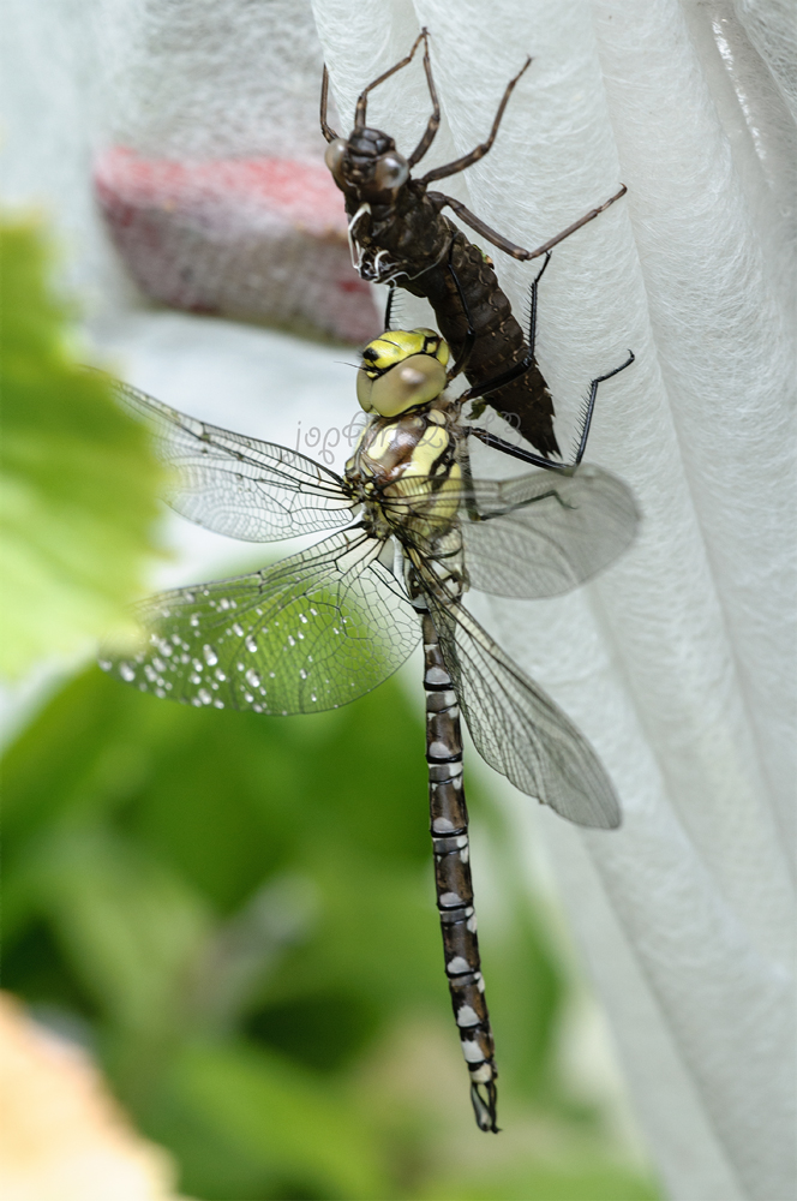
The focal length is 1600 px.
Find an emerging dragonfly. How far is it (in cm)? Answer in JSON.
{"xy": [389, 605], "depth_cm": 16.0}
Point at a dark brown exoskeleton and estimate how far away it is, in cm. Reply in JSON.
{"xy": [443, 257], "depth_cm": 13.1}
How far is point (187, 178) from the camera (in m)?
0.18
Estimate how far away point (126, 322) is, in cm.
20.6
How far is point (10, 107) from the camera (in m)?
0.20
